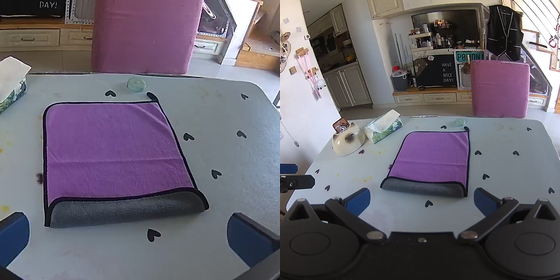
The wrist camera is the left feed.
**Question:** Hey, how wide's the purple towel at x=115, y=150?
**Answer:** about 29.5 cm

